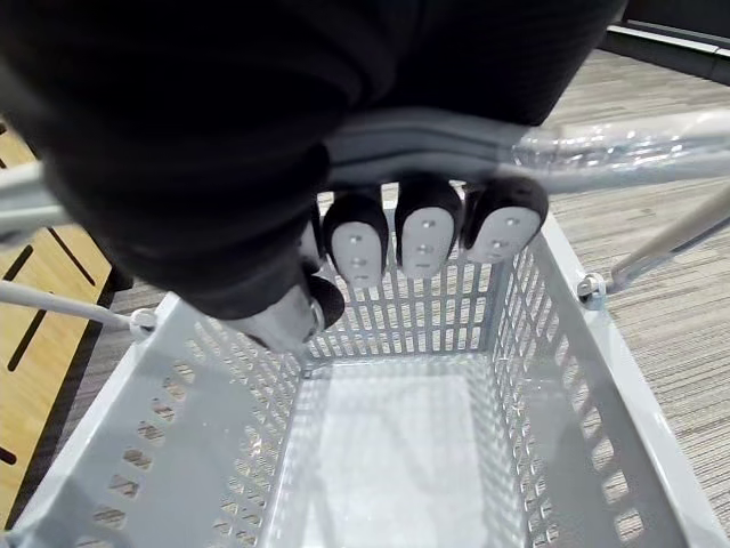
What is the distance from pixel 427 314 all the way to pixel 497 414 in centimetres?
11.5

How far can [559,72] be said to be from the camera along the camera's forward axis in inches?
2.54

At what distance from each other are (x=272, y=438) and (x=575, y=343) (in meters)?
0.266

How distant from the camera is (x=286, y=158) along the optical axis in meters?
0.053

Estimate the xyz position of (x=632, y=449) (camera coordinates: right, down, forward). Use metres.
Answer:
(0.095, 0.056, 0.118)

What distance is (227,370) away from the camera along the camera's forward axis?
25.9cm

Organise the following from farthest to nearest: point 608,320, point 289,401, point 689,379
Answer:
point 689,379, point 289,401, point 608,320

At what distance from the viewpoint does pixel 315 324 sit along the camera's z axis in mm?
101

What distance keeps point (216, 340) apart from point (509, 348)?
0.239m

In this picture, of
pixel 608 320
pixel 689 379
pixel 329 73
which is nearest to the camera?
pixel 329 73

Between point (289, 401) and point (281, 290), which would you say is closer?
point (281, 290)

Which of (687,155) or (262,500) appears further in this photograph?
(262,500)

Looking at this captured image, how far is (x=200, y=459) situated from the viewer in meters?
0.224

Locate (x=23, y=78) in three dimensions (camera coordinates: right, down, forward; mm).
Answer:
(-39, -24, 39)

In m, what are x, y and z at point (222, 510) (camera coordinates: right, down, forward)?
(-0.095, 0.157, 0.241)

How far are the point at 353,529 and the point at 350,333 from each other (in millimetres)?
175

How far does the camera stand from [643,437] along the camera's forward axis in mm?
113

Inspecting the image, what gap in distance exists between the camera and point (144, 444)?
186 mm

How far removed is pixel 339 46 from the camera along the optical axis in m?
0.046

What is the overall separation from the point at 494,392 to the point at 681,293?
0.709m

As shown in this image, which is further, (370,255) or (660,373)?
(660,373)

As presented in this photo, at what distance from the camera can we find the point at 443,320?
35.1 cm
